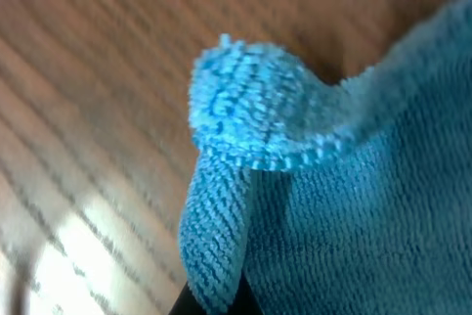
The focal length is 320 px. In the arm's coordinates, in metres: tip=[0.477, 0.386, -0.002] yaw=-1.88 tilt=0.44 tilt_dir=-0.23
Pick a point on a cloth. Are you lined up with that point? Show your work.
Cloth: at (358, 203)
Spot straight below the gripper: (215, 284)
Offset right in the picture ≈ 0.043 m
Offset up in the picture ≈ 0.026 m
Picture right, in the arm's axes = (cos(yaw), sin(yaw)) = (cos(-1.88), sin(-1.88)) = (-0.304, -0.953)
Picture up, in the arm's axes = (-sin(yaw), cos(yaw)) = (0.953, -0.304)
Move = offset right × picture right + offset up × picture up = 0.043 × (-0.304, -0.953) + 0.026 × (0.953, -0.304) = (0.012, -0.049) m
New position = tip + move = (0.477, 0.386) + (0.012, -0.049) = (0.489, 0.337) m
Length of the move = √(0.012² + (-0.049)²) = 0.050 m
Lined up (within 0.02 m)? 0.050 ≥ 0.02, so no
